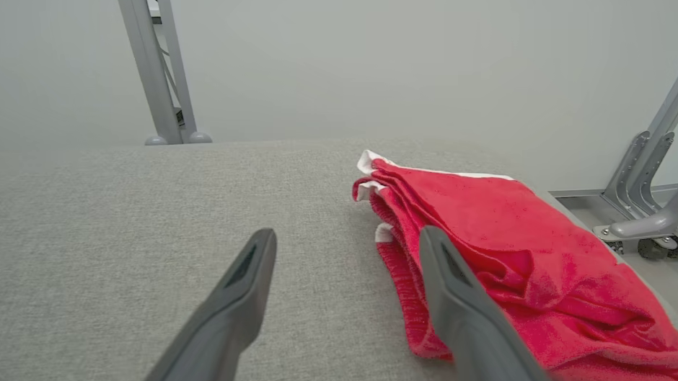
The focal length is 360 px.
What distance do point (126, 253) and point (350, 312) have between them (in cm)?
14.0

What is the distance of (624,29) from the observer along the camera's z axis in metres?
0.632

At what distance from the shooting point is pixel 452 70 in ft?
2.113

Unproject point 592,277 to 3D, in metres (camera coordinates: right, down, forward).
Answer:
(0.117, 0.040, 0.160)

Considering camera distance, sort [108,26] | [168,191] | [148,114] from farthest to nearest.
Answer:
[148,114] > [108,26] > [168,191]

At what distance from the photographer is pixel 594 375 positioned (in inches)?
6.10

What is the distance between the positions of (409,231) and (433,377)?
0.069m

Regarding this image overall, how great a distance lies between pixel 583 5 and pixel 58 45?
2.739ft

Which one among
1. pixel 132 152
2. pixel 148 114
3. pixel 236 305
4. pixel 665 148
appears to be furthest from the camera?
pixel 665 148

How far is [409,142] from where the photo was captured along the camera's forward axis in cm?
39.2

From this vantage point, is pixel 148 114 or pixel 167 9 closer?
pixel 167 9

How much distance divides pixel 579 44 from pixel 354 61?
1.340 feet

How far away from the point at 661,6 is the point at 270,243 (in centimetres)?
85.2

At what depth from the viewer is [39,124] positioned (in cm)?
58.6

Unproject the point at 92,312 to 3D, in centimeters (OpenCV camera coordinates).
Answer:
(-12.5, 6.2, 17.7)

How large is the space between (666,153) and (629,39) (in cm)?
31.2

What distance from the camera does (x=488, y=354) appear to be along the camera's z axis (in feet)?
0.220

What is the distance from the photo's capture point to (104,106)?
0.588 metres

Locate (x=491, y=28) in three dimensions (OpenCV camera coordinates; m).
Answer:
(0.256, -0.273, 0.608)

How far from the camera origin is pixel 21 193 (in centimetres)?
26.3

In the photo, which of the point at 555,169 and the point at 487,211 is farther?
the point at 555,169

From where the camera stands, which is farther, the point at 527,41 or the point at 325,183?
the point at 527,41

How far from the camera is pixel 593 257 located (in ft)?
0.577
